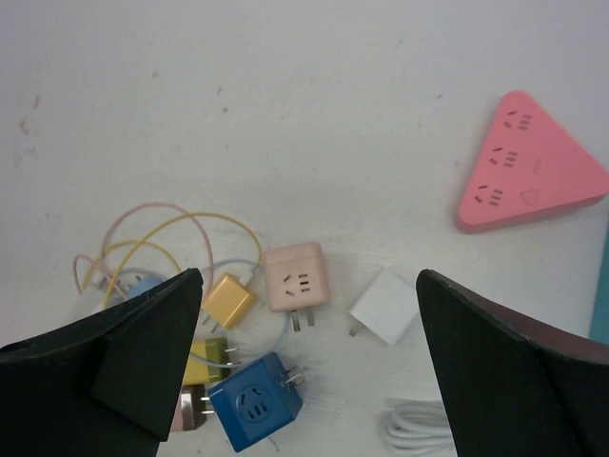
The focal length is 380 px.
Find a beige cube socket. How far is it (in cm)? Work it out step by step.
Pixel: (297, 281)
Opposite edges: (289, 246), (301, 307)
Span in the image = sqrt((301 - 289)^2 + (307 - 246)^2) = 62 px
Physical span: about 5.7 cm
Distance = focal length * physical span / span in the image = 380 * 5.7 / 62 = 34.9 cm
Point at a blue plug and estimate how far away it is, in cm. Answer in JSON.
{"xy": [257, 402], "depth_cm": 32.3}
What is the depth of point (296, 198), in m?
0.415
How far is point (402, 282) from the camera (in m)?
0.356
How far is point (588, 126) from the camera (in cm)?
39.4
